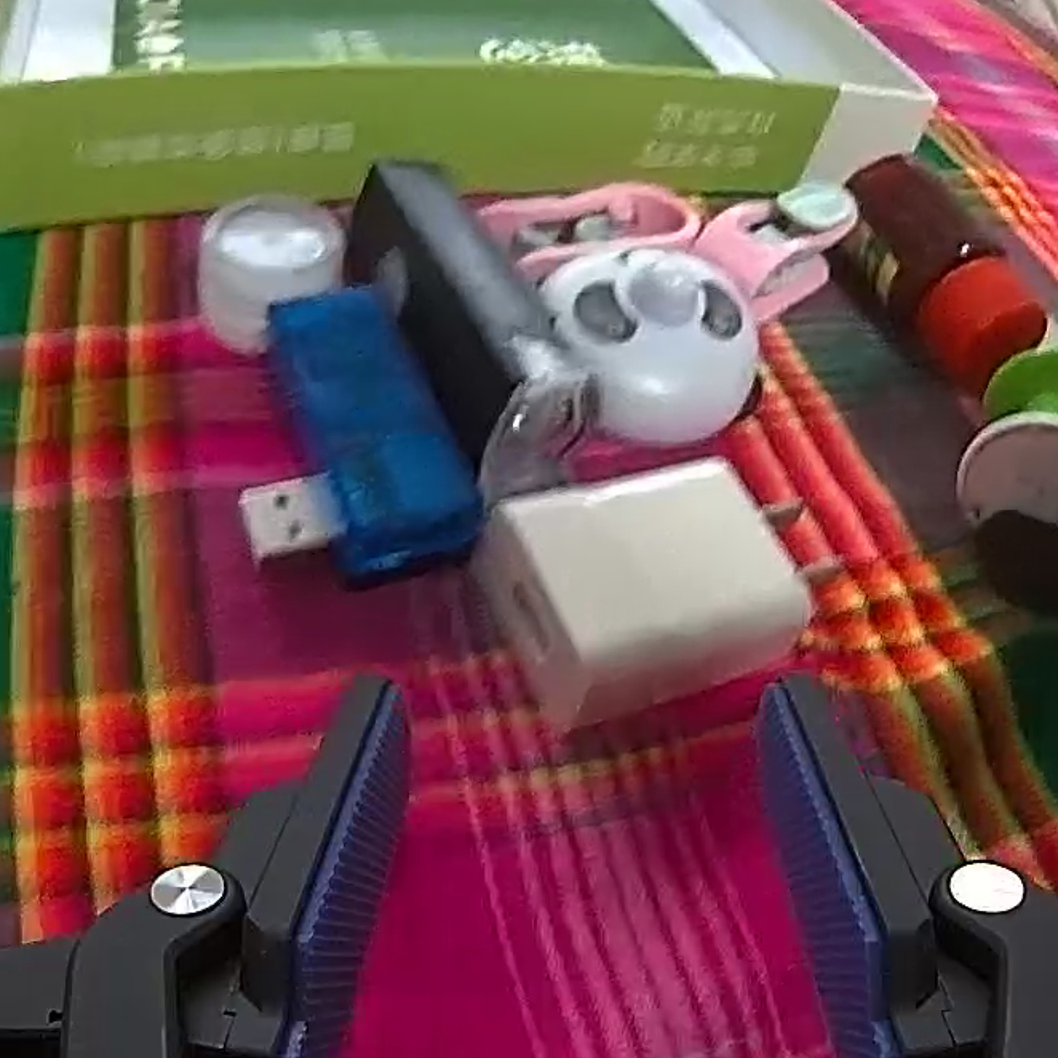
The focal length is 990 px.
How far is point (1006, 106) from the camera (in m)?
0.362
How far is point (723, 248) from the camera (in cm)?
20.3
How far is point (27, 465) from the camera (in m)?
0.147
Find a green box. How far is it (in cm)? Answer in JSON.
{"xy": [197, 40], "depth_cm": 24.8}
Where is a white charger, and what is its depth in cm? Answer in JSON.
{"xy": [649, 588], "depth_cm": 13.6}
